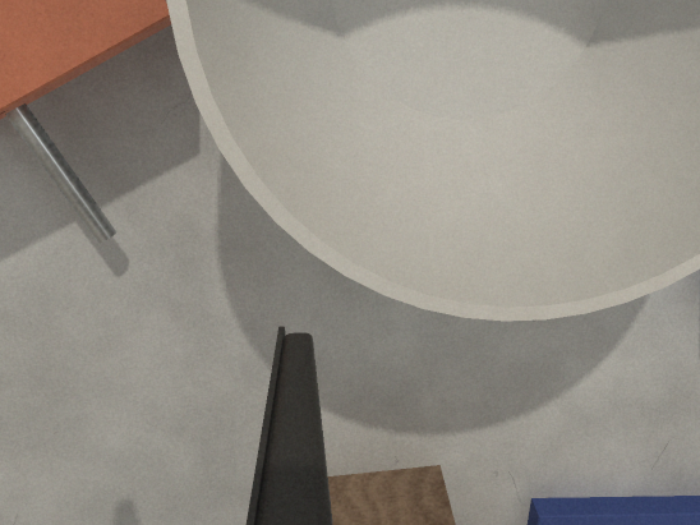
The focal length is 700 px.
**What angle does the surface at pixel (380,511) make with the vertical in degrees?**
0

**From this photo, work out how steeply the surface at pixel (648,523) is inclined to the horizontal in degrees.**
0

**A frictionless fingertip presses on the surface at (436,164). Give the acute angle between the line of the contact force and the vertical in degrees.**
58

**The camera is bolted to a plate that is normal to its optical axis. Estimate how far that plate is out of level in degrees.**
22

